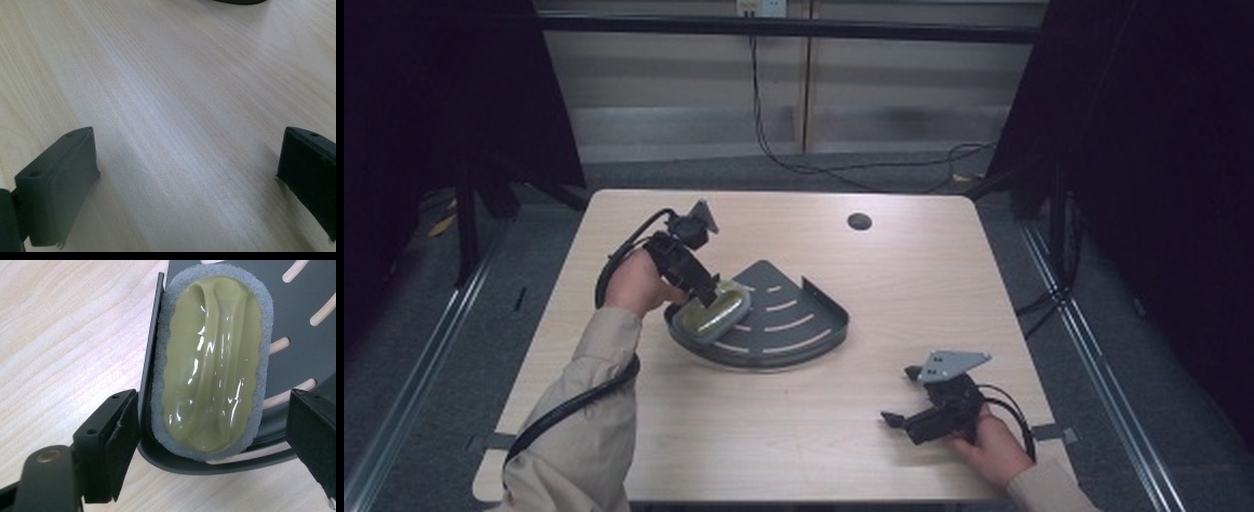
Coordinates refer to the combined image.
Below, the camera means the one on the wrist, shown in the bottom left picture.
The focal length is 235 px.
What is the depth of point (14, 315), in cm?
17.8
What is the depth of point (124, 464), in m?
0.09
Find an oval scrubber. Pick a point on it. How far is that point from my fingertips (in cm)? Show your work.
Where the fingertips would meet: pixel (210, 405), depth ≈ 11.4 cm
Oval scrubber: pixel (213, 363), depth ≈ 14.2 cm
Forward = object depth - fingertip depth = 14.2 - 11.4 = 2.8 cm
Right of the fingertips ≈ 0.4 cm
Down from the fingertips ≈ -2.4 cm
Distance = √(forward² + right² + down²) = √(2.8² + 0.4² + (-2.4)²) = 3.7 cm
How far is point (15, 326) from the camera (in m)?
0.18
